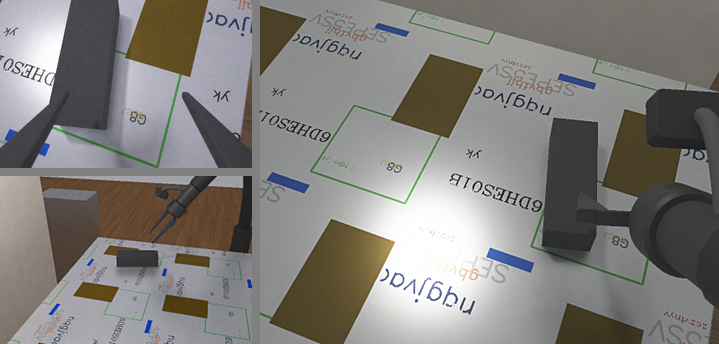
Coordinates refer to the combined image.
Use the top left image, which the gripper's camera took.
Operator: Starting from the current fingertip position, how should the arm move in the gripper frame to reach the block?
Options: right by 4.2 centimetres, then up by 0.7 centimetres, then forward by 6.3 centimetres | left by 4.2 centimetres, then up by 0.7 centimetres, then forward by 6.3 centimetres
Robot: left by 4.2 centimetres, then up by 0.7 centimetres, then forward by 6.3 centimetres
